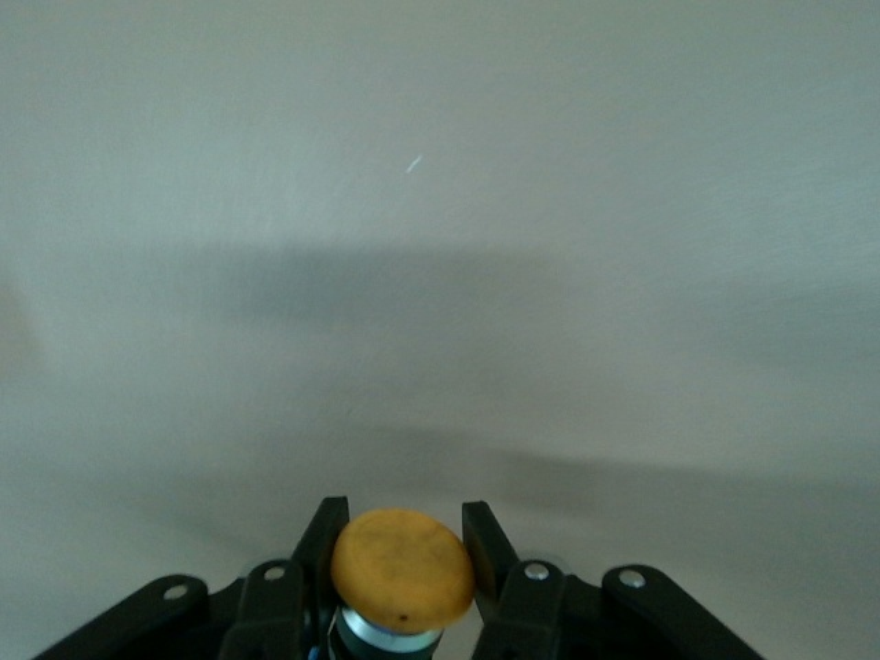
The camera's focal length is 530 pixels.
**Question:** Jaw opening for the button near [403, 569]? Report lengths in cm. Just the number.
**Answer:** 3.6

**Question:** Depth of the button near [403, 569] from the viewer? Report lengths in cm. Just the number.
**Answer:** 12.8

